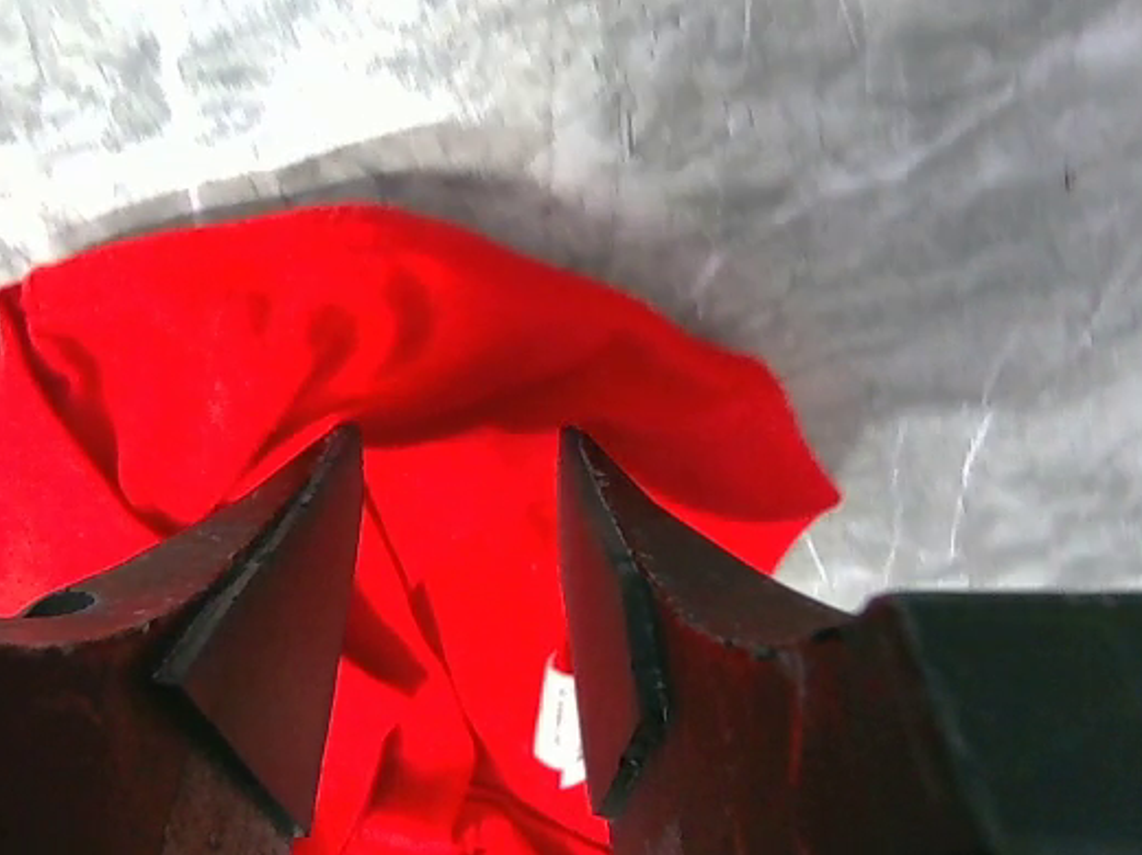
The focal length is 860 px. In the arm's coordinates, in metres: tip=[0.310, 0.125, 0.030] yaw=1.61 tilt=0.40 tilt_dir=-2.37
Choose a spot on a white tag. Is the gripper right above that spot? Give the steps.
White tag: pixel (553, 720)
Spot straight below the gripper: (476, 409)
Offset right in the image: about 0.019 m
Offset up in the image: about -0.078 m
Image right, in the arm's axes = (cos(yaw), sin(yaw)) = (cos(1.61), sin(1.61)) = (-0.039, 0.999)
Image up, in the arm's axes = (-sin(yaw), cos(yaw)) = (-0.999, -0.039)
Move = offset right * image right + offset up * image up = 0.019 * (-0.039, 0.999) + (-0.078) * (-0.999, -0.039) = (0.077, 0.022) m
Goal = tip + move = (0.310, 0.125) + (0.077, 0.022) = (0.387, 0.147) m
Distance to move = sqrt(0.077^2 + 0.022^2) = 0.080 m
Lined up (within 0.02 m)? 0.080 >= 0.02, so no
